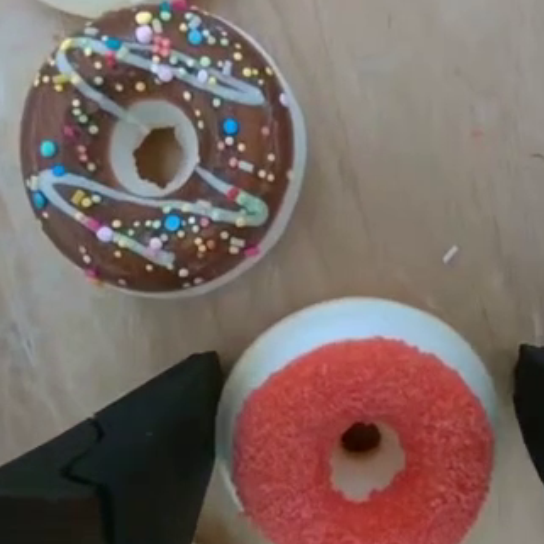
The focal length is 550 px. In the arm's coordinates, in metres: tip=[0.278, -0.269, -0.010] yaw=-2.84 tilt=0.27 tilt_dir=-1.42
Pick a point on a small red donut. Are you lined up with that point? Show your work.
Small red donut: at (358, 448)
Going straight down, the gripper lands at: (363, 362)
Offset right in the image ≈ -0.003 m
Offset up in the image ≈ -0.011 m
Image right, in the arm's axes = (cos(yaw), sin(yaw)) = (cos(-2.84), sin(-2.84)) = (-0.955, -0.297)
Image up, in the arm's axes = (-sin(yaw), cos(yaw)) = (0.297, -0.955)
Move = offset right × image right + offset up × image up = -0.003 × (-0.955, -0.297) + (-0.011) × (0.297, -0.955) = (0.000, 0.011) m
New position = tip + move = (0.278, -0.269) + (0.000, 0.011) = (0.278, -0.258) m
Distance to move = √(0.000² + 0.011²) = 0.011 m
Lined up (within 0.02 m)? 0.011 < 0.02, so yes
